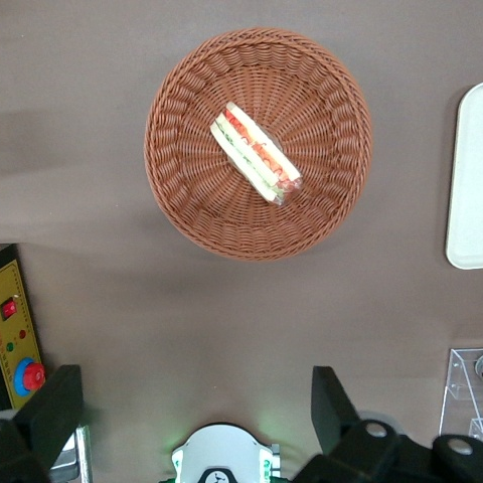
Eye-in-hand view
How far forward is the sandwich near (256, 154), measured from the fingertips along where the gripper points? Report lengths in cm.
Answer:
32.5cm
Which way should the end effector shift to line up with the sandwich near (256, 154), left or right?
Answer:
right
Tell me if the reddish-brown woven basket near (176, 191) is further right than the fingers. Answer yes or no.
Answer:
no
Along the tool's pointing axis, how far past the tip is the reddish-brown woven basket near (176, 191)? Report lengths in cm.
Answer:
40.0cm
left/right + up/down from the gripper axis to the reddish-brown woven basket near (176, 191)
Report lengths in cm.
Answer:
left: 5.9cm, up: 6.4cm
